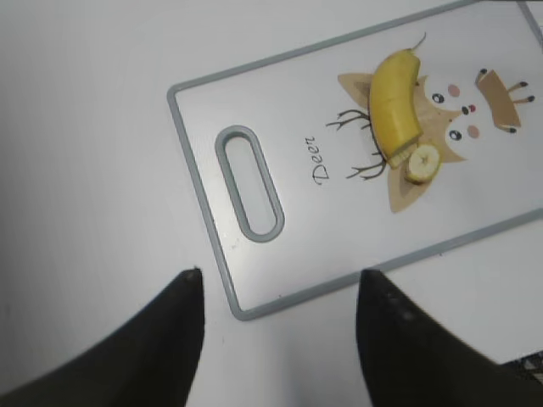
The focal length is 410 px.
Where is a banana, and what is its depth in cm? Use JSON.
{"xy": [394, 122], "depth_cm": 34.5}
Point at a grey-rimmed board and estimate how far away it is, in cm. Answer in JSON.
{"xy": [208, 177], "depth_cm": 36.2}
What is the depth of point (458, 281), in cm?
35.7
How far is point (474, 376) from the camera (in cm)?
6.9
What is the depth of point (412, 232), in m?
0.36
